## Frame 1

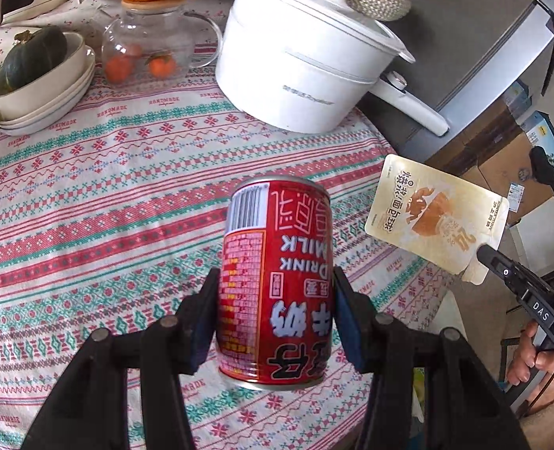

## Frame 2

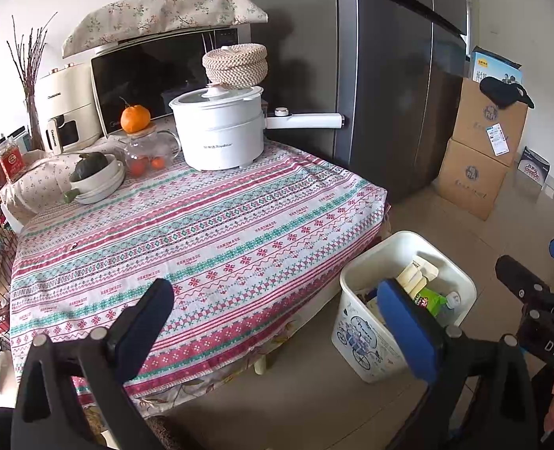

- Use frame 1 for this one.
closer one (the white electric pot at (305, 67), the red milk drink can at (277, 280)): The red milk drink can.
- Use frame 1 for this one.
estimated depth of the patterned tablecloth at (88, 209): 7.5 inches.
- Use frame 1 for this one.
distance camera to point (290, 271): 3.7 inches.
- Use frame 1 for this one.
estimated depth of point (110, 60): 8.3 inches.
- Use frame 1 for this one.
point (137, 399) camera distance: 5.6 inches.
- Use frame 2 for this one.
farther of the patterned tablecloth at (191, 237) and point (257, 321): The patterned tablecloth at (191, 237).
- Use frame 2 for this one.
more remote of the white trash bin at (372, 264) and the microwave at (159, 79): The microwave.
